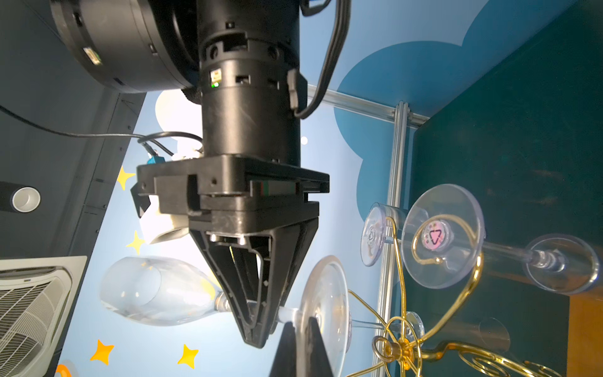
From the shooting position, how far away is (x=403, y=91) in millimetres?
692

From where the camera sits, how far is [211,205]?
0.274 ft

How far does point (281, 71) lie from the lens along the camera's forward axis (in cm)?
10.3

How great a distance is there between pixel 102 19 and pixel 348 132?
2.415 ft

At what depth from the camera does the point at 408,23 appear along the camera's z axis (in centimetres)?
50.5

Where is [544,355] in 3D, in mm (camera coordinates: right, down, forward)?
(388, 211, 328)

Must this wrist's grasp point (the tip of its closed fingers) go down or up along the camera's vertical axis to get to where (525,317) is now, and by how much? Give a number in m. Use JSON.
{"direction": "down", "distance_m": 0.119}

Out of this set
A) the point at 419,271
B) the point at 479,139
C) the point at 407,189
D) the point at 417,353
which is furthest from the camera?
the point at 407,189

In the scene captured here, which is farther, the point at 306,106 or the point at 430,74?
the point at 430,74

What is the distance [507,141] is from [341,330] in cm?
56.1

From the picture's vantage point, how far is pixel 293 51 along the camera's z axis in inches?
4.23

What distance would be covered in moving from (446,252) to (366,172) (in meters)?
0.638

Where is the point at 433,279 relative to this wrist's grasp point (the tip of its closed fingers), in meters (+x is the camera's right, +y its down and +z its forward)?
(0.096, -0.005, 0.054)

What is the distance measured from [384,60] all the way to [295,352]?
735 mm

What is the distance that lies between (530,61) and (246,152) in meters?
0.654

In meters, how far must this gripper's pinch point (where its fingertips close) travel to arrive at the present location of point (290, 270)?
0.034

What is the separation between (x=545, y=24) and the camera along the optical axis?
0.460 meters

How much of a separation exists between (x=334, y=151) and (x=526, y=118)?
457 millimetres

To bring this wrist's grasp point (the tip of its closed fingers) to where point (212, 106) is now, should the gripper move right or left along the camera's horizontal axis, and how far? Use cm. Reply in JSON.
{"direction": "left", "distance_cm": 4.0}

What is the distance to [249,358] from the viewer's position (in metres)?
0.594

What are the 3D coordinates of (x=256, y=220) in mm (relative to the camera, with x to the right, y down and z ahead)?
(-16, 4, 82)

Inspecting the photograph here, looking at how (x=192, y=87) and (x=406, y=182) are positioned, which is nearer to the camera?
(x=192, y=87)

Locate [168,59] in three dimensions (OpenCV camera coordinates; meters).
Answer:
(-0.069, -0.075, 0.113)

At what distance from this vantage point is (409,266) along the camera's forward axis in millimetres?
174

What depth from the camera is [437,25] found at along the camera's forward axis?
0.501 m

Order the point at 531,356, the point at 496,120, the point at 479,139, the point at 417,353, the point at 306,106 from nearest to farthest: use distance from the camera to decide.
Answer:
the point at 306,106
the point at 417,353
the point at 531,356
the point at 496,120
the point at 479,139

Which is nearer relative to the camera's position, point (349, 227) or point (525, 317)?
point (525, 317)
